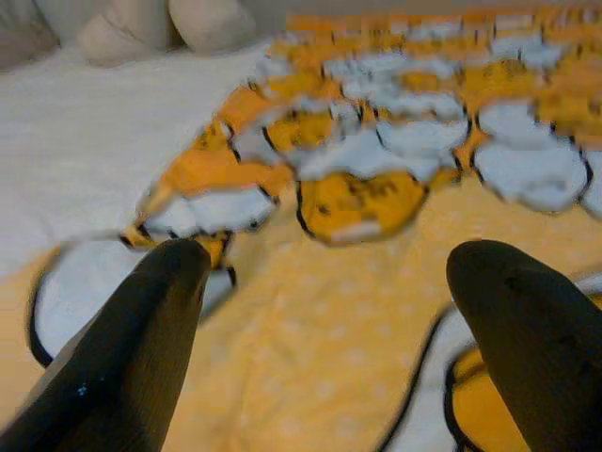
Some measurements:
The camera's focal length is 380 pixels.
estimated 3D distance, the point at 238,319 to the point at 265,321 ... 1.9cm.
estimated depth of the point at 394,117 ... 50.7cm.
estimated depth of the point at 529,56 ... 65.1cm.
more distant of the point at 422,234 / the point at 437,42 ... The point at 437,42.
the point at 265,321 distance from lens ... 25.6cm.
